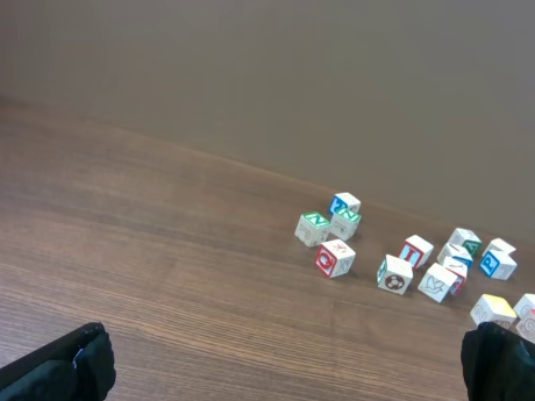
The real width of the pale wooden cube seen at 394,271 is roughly 1.4 inches.
